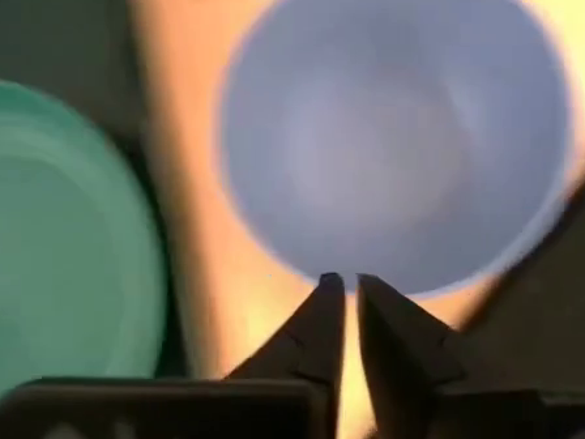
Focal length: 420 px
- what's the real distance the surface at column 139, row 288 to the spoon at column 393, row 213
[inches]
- I can't tell, because I don't see any spoon.
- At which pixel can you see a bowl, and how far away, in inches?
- column 389, row 126, 9.7in
